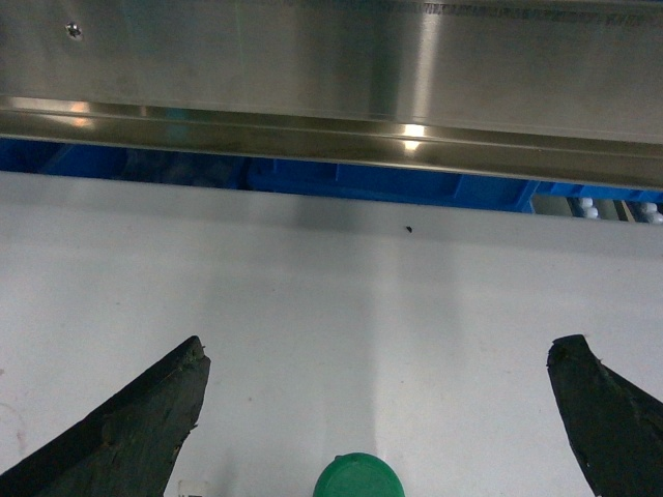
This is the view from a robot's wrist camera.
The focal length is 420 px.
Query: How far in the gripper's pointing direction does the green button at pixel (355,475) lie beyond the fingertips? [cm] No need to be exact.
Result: around 2 centimetres
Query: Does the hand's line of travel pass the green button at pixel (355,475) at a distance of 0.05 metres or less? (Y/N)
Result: N
